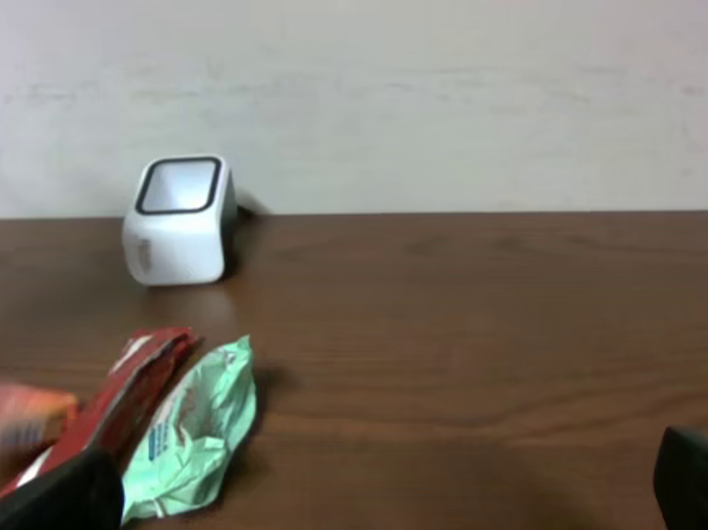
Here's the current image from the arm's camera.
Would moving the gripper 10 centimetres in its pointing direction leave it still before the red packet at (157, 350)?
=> Yes
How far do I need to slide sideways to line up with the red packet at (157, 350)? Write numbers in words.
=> Left: fifteen centimetres
